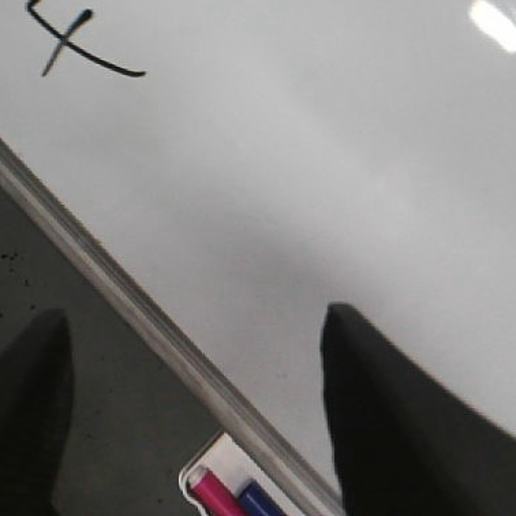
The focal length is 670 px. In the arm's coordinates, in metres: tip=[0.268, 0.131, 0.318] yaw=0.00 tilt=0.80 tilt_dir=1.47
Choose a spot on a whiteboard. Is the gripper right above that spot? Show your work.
Whiteboard: at (331, 137)
Spot straight below the gripper: (140, 477)
Gap right in the image: about 0.059 m
Gap up in the image: about 0.097 m
Image right, in the arm's axes = (cos(yaw), sin(yaw)) = (cos(0.00), sin(0.00)) = (1.000, 0.000)
Image up, in the arm's axes = (-sin(yaw), cos(yaw)) = (0.000, 1.000)
Move = gap right * image right + gap up * image up = 0.059 * (1.000, 0.000) + 0.097 * (0.000, 1.000) = (0.059, 0.097) m
New position = tip + move = (0.268, 0.131) + (0.059, 0.097) = (0.327, 0.228) m
Distance to move = sqrt(0.059^2 + 0.097^2) = 0.114 m
Lined up (within 0.02 m)? 0.114 >= 0.02, so no
